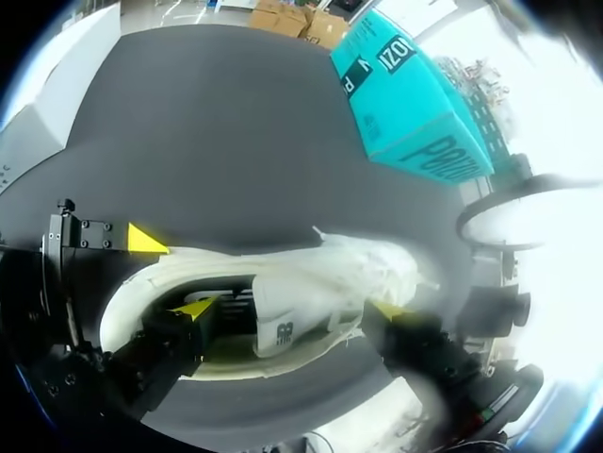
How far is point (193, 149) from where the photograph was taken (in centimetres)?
17.5

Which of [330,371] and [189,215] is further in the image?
[330,371]

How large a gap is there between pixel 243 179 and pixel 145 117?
148 mm

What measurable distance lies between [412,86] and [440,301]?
414 millimetres

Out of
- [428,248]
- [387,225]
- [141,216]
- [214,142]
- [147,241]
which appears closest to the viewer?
[147,241]

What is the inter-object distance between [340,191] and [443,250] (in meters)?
0.312

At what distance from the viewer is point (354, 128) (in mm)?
282

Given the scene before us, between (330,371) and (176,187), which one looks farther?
(330,371)

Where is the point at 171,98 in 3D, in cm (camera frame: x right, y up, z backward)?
(-15.1, 15.8, -16.8)

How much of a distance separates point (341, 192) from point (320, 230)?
0.061 metres

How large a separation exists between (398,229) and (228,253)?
249mm

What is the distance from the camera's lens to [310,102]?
0.253 meters

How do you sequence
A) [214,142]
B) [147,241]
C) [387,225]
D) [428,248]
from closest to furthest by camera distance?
1. [147,241]
2. [214,142]
3. [387,225]
4. [428,248]

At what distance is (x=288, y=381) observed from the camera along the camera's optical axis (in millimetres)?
176

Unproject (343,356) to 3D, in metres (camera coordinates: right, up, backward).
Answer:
(0.060, -0.161, -0.209)

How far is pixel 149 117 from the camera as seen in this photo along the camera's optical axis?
0.508ft

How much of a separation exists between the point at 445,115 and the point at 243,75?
0.268m

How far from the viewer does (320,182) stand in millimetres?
234

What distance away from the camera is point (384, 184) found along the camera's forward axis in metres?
0.287

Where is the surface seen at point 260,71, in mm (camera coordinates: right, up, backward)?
(-52, 236, -226)

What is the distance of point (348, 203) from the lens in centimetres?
24.6

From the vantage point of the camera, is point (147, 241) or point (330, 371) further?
point (330, 371)

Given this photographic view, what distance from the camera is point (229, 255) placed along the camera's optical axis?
177mm
